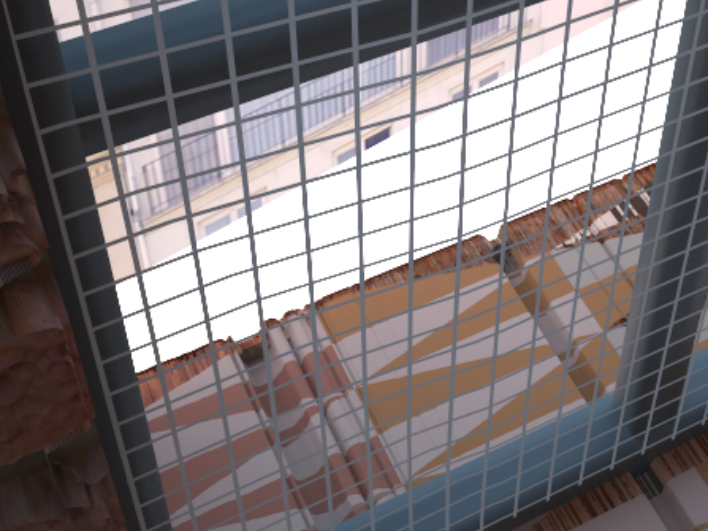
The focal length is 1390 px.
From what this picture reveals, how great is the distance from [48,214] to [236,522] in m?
0.39

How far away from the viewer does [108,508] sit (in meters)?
0.45

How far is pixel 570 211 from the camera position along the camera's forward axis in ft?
3.07

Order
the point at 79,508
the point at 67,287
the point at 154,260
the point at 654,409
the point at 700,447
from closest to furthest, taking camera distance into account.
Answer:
the point at 79,508, the point at 67,287, the point at 654,409, the point at 700,447, the point at 154,260

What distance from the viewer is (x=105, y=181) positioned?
5777 mm

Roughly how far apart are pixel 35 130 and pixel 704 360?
526mm

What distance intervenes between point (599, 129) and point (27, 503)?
230mm

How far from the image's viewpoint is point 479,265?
2.99 feet

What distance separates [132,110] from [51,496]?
0.11 m

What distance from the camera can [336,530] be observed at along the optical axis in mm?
787

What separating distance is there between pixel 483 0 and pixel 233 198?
5907mm

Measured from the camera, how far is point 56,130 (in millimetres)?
431

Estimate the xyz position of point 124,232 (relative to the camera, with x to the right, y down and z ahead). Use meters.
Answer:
(-0.95, -0.15, 6.07)

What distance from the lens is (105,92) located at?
0.43m

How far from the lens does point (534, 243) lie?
0.92 meters

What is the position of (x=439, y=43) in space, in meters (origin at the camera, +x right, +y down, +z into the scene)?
(0.39, -1.01, 6.44)

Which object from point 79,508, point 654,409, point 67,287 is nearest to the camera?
point 79,508

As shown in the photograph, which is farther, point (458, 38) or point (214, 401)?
point (458, 38)

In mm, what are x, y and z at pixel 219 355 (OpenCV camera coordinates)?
(-79, 51, 881)

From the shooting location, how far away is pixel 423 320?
2.92ft

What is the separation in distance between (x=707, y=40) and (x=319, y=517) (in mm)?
389

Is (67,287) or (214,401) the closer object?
(67,287)

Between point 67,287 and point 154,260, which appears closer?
point 67,287
